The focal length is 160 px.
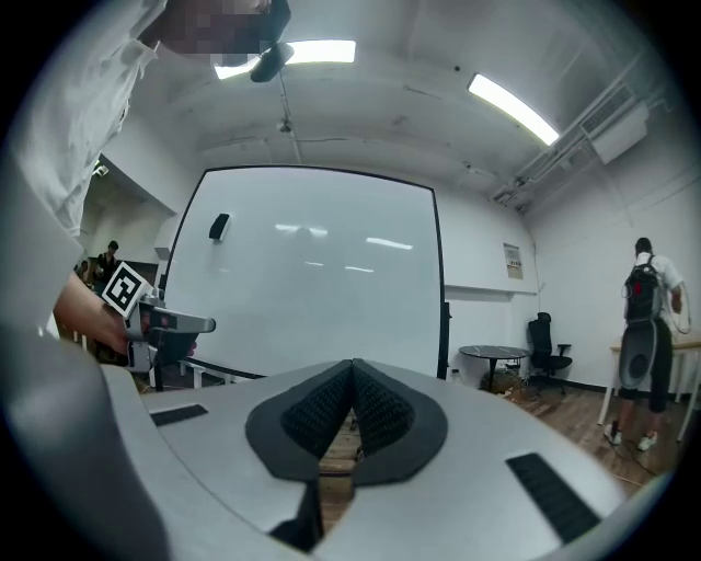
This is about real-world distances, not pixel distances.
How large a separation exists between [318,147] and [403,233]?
2214 mm

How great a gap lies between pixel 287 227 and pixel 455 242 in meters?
2.23

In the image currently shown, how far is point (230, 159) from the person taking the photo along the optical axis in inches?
79.82

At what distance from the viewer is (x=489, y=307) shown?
1.99m

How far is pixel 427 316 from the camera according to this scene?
629 mm

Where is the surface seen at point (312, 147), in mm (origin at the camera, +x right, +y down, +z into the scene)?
(-545, -1877, 1957)

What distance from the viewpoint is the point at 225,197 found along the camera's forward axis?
0.66 meters

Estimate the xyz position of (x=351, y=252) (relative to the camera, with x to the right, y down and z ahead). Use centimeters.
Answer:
(0.0, -10.7, 65.8)

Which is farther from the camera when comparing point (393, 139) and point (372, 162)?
point (372, 162)

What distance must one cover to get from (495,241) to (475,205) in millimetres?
678

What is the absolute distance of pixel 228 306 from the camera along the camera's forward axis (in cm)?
57.4

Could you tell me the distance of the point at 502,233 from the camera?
2171mm

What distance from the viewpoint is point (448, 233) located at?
2.07 m

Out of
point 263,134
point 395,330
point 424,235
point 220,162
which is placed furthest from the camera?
point 220,162

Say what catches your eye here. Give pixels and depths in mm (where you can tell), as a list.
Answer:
- round table [486,353]: 1423 mm
- office chair [544,338]
- backpack [642,324]
- whole whiteboard [318,279]: 628 mm

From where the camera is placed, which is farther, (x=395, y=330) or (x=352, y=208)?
(x=352, y=208)

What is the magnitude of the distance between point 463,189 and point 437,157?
2.714 feet

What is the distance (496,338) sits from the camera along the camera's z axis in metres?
1.92
